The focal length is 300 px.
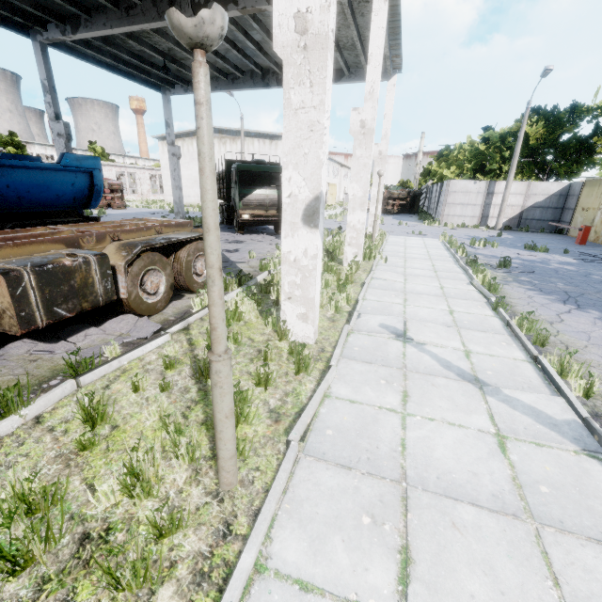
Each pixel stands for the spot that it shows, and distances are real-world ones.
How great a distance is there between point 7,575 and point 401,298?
7.42m

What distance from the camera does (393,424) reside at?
345cm

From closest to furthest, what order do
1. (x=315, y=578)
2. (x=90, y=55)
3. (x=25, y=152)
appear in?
1. (x=315, y=578)
2. (x=90, y=55)
3. (x=25, y=152)

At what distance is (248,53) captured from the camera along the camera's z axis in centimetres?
1424

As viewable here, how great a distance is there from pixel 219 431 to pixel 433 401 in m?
2.77

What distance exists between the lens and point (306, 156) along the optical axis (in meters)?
4.24

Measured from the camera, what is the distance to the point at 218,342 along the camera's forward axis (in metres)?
2.16

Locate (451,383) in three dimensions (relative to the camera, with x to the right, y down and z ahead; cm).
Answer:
(211, 116, 424)

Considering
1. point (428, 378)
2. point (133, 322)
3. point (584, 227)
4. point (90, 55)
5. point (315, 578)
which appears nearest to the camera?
point (315, 578)

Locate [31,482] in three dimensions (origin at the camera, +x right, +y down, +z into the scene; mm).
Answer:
(-2048, 1376, 2287)

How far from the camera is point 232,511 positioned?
2461 mm

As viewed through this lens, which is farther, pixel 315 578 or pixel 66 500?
pixel 66 500

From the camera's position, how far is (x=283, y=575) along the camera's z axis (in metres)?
2.06

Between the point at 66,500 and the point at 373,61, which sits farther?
the point at 373,61

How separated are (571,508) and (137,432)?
413 centimetres

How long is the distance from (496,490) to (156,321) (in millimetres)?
5705

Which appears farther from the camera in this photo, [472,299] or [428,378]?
[472,299]

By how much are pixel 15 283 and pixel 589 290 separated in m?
13.0

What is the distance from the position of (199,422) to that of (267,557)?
1578 mm

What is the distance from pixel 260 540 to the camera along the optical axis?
2.18 m

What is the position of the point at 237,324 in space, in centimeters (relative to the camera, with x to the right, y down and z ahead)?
(-122, 44, 577)

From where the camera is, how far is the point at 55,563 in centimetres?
208

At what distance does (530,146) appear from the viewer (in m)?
23.2
